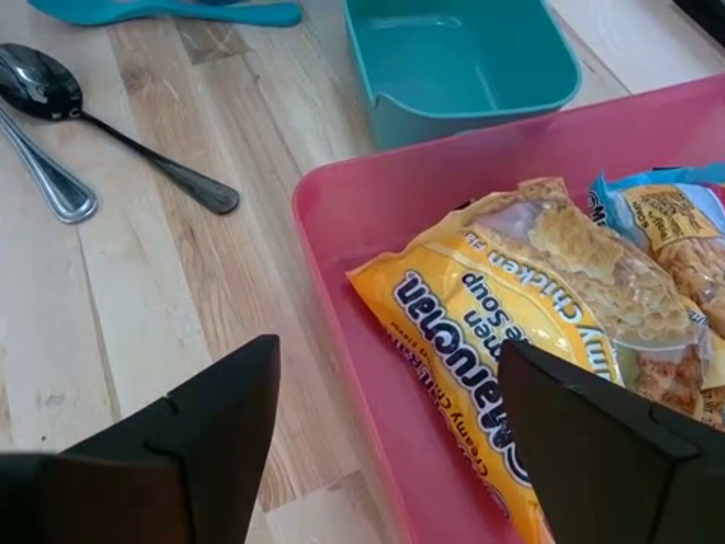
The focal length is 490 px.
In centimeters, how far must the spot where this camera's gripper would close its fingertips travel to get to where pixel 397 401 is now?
12.0

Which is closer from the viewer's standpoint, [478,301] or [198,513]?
[198,513]

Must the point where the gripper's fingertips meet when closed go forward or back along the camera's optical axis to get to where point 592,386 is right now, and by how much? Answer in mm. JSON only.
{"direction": "back", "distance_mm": 30}

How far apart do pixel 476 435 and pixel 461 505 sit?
0.034 m

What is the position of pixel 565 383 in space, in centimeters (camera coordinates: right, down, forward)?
(3.3, 1.8, 8.1)

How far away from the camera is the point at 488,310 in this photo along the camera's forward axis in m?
0.203

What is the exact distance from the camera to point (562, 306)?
20.2 centimetres

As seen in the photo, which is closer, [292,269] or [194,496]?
[194,496]

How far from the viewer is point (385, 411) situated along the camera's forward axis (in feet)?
0.721

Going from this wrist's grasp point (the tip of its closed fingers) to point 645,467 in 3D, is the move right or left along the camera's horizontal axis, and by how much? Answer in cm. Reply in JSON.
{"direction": "right", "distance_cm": 2.9}

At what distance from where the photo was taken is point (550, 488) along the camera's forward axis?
8.5cm

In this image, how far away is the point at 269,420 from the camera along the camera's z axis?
96 millimetres

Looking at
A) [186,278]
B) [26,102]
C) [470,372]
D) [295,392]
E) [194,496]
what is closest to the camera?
[194,496]

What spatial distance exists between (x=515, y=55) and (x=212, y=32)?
0.197 meters

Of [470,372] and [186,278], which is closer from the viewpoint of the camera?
[470,372]

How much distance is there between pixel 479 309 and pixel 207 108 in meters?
0.204

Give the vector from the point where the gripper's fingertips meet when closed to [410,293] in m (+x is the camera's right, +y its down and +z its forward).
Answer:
(0.014, -0.009, 0.107)

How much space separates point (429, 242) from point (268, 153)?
0.113 metres

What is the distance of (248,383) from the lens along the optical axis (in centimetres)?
8.2

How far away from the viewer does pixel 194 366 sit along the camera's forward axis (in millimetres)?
223

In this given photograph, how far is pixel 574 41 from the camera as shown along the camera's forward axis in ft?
1.158

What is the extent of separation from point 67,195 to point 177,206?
5.8 cm

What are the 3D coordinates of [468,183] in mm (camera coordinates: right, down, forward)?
(51, -42, 238)

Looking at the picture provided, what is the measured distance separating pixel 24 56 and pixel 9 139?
48 mm

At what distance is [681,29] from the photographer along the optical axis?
0.368 metres

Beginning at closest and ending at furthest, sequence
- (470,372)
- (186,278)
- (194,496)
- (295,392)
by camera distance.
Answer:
(194,496) < (470,372) < (295,392) < (186,278)

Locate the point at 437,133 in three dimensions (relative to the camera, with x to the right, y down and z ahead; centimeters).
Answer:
(3.5, -6.5, 23.2)
